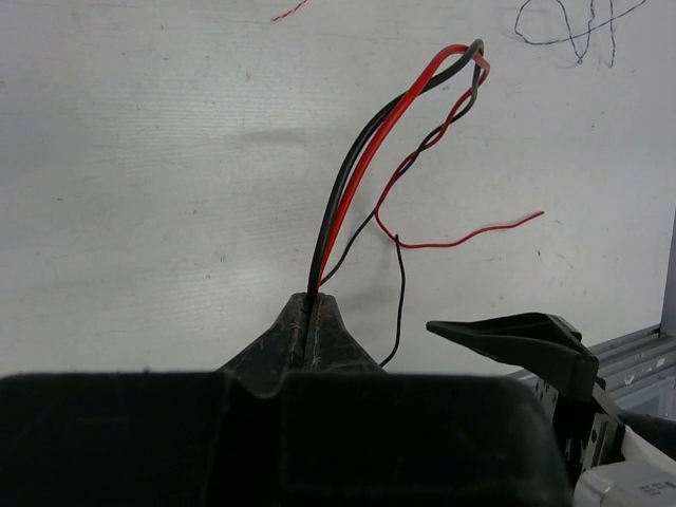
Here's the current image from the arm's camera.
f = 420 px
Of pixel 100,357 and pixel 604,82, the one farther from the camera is pixel 604,82.
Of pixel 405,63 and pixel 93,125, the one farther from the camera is pixel 405,63.
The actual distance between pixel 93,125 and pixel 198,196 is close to 3 in.
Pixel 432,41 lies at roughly 15 in from the camera.
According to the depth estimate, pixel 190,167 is 13 in from the camera.
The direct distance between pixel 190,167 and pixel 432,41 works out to 10 in.
